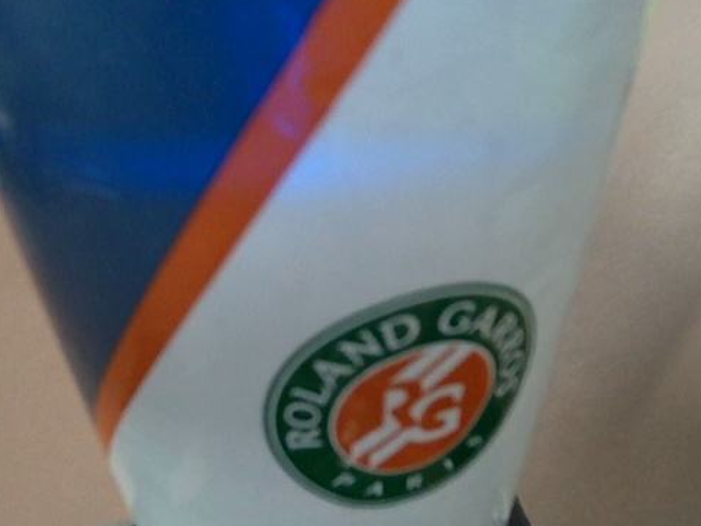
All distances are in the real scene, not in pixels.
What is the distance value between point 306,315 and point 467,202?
0.023m

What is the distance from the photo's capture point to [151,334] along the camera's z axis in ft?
0.228

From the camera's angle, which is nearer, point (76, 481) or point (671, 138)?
point (76, 481)

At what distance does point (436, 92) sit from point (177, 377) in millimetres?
47

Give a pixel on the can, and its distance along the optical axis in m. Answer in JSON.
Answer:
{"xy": [348, 278], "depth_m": 0.065}

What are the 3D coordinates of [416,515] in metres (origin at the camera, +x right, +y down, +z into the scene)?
(0.011, 0.040, 0.087)

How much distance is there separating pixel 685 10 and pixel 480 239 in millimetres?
476

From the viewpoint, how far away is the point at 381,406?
75mm

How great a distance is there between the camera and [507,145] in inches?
2.52

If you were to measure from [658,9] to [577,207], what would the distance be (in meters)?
0.314

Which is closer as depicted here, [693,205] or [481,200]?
[481,200]

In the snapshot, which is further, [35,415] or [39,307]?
[39,307]

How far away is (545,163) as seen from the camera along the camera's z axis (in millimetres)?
68

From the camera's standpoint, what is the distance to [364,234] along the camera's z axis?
0.208ft

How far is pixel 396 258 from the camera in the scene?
0.065 m

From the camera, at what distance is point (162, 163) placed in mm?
59

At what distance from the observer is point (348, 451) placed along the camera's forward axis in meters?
0.077

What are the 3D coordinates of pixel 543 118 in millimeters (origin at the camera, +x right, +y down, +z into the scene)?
(22, -17, 65)
